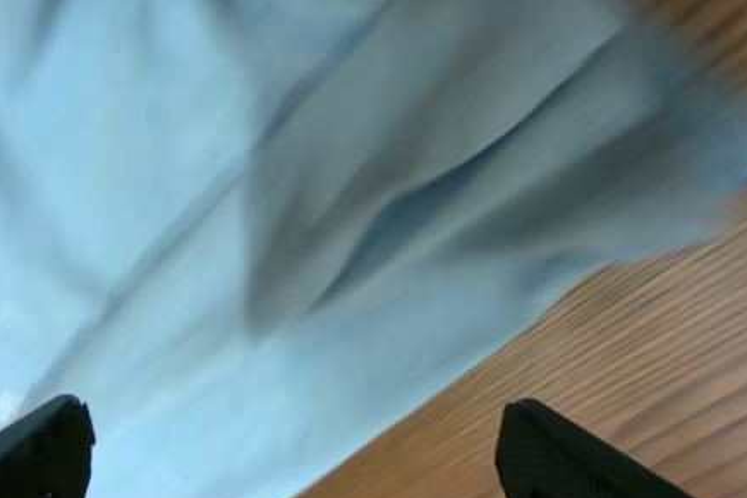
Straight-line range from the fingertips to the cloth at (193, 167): 93 millimetres.
